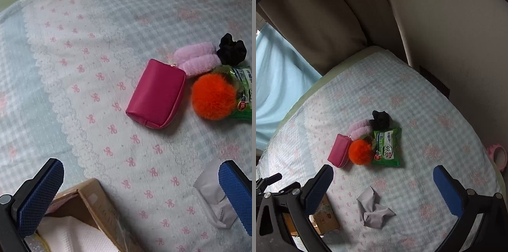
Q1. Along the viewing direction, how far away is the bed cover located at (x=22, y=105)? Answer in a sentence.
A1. Along the camera's viewing axis, the bed cover located at (x=22, y=105) is 31.5 cm out.

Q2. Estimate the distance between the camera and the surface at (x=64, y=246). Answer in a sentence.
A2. In this image, the depth of the surface at (x=64, y=246) is roughly 26.7 cm.

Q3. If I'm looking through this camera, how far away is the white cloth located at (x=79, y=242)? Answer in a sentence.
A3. The depth of the white cloth located at (x=79, y=242) is 27.1 cm.

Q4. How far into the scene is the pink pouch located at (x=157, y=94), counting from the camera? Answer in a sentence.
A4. From the viewpoint of this photo, the pink pouch located at (x=157, y=94) is 26.7 cm away.

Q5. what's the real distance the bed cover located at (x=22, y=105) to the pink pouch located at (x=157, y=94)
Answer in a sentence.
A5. The real-world distance between the bed cover located at (x=22, y=105) and the pink pouch located at (x=157, y=94) is approximately 25.1 cm.

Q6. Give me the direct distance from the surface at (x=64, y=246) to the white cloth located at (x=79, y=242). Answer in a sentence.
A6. The distance of the surface at (x=64, y=246) from the white cloth located at (x=79, y=242) is about 3.0 cm.

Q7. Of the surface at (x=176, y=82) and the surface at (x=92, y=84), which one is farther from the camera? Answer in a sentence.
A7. Of the pair the surface at (x=92, y=84) and the surface at (x=176, y=82), the one farther out is the surface at (x=92, y=84).

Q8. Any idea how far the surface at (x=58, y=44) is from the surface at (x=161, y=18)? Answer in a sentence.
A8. The real-world distance between the surface at (x=58, y=44) and the surface at (x=161, y=18) is approximately 21.4 cm.

